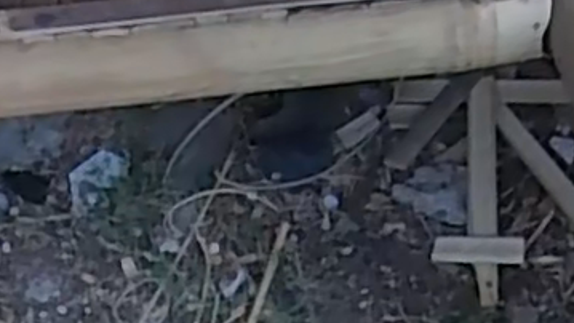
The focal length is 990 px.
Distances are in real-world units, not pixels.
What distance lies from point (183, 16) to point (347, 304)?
0.938 ft

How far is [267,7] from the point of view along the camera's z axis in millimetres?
715

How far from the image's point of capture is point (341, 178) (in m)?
0.917

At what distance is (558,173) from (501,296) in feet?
0.465

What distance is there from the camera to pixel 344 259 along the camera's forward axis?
86.7cm

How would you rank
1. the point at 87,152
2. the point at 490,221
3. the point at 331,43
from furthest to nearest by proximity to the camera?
the point at 87,152 > the point at 490,221 > the point at 331,43

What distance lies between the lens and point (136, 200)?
2.952ft

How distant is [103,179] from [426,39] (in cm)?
35.8

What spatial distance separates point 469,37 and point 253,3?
15.7 centimetres

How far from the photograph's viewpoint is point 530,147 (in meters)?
0.924

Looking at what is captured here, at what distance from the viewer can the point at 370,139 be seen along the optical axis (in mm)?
937

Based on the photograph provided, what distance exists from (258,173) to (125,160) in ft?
0.424

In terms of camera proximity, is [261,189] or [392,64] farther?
[261,189]

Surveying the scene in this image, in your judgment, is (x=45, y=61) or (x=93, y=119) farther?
(x=93, y=119)

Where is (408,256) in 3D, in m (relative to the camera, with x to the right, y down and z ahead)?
(0.105, 0.082, 0.861)

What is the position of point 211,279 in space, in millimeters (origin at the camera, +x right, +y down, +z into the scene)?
(-64, 101, 848)

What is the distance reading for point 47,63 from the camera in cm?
71.0

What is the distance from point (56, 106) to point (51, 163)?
0.246 metres

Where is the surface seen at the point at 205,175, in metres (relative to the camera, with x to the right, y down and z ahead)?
(-0.074, 0.012, 0.900)

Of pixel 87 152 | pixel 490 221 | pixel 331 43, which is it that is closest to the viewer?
pixel 331 43

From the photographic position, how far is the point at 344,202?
0.904 m

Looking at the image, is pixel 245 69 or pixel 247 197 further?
pixel 247 197

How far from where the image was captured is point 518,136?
93.0 cm
